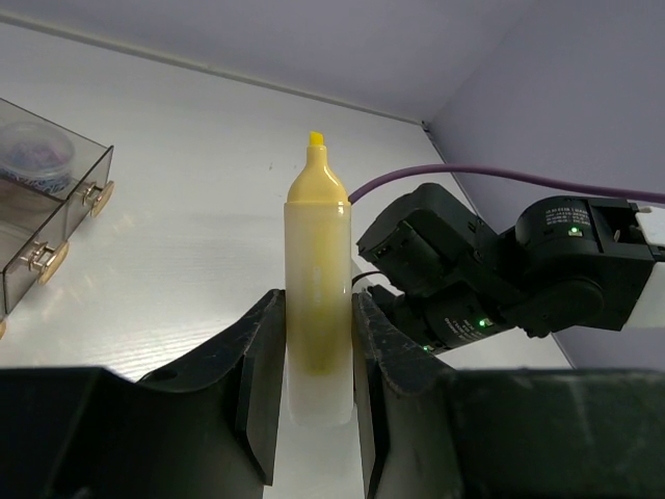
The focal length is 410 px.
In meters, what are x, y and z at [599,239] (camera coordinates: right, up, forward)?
(0.152, 0.009, 0.232)

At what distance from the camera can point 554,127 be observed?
0.769 metres

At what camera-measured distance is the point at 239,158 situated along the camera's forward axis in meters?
0.552

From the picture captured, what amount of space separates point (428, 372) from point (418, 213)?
0.622ft

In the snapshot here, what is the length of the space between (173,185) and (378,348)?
0.438 m

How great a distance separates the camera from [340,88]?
0.814 m

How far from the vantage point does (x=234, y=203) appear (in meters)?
0.501

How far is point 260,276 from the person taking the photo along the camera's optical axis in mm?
459

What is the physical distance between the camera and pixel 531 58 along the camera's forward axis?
802 millimetres

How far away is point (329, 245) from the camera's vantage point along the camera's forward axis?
0.136m

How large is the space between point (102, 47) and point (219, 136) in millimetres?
218

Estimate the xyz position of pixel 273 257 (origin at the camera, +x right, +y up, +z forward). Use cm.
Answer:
(-7.3, -0.2, 48.5)

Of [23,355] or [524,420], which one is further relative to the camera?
[23,355]

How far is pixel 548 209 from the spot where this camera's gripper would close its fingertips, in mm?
185

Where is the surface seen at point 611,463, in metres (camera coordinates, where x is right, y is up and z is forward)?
(0.021, -0.015, 0.030)

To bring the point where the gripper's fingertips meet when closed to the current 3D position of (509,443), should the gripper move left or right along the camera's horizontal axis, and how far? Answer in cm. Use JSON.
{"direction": "right", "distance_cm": 1.9}

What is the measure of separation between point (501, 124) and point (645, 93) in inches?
9.99

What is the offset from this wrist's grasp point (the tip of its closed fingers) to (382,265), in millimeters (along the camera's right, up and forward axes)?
(38, 9, 128)

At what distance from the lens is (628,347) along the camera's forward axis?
0.680m

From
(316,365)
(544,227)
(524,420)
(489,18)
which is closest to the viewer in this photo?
(524,420)

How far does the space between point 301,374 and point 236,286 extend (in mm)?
308

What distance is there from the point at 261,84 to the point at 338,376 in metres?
0.666

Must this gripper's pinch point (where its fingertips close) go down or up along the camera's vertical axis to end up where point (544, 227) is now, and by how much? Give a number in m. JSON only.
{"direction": "up", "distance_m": 0.034}

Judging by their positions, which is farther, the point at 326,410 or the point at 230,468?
the point at 326,410

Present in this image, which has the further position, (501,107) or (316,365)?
(501,107)

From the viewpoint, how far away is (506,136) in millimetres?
846

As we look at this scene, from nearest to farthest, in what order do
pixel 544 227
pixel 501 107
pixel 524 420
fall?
1. pixel 524 420
2. pixel 544 227
3. pixel 501 107
